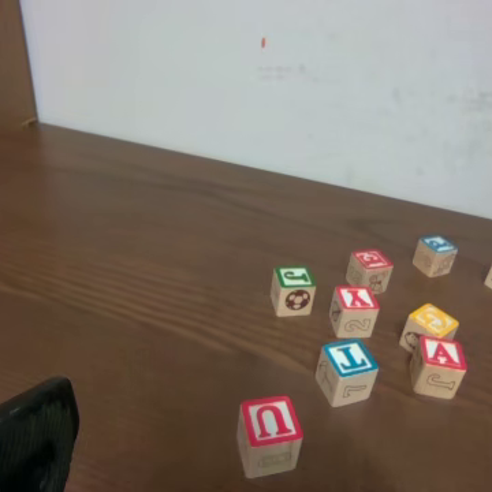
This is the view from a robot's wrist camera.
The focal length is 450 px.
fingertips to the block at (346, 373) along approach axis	15.2 centimetres
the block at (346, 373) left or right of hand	Right
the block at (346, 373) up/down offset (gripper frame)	Down: 12.9 centimetres
